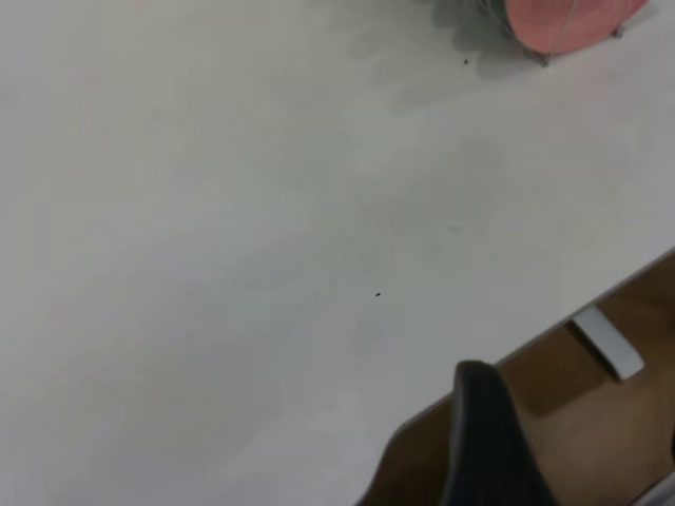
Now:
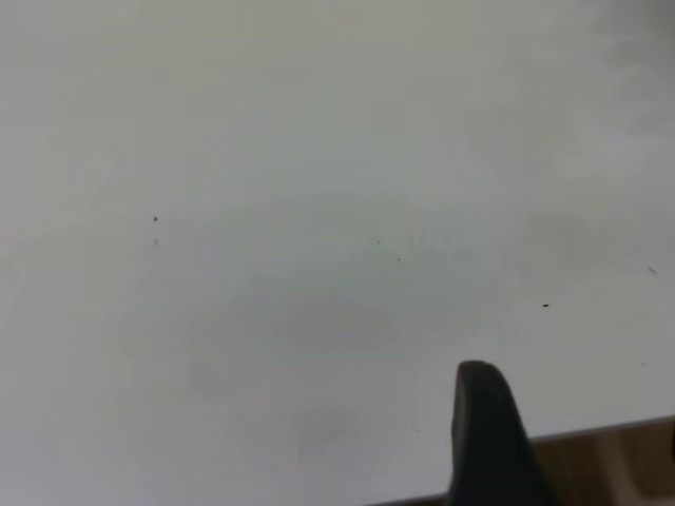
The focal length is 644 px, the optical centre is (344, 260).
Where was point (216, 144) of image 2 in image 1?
out of view
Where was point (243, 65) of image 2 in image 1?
out of view
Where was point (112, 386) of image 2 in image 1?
out of view
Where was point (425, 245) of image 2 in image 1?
[219, 280]
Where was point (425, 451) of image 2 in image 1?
[282, 481]
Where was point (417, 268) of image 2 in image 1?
[218, 305]
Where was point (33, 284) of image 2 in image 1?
out of view
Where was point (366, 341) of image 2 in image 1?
[190, 396]
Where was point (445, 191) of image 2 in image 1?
[221, 221]
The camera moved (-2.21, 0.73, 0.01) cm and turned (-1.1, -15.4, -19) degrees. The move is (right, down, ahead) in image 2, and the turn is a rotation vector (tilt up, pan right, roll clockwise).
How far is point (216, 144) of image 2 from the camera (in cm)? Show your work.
Same point in image 1: out of view, so can't triangulate
Depth ~ 49.3 cm
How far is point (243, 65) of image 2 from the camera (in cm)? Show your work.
Same point in image 1: out of view, so can't triangulate
Depth ~ 52.7 cm
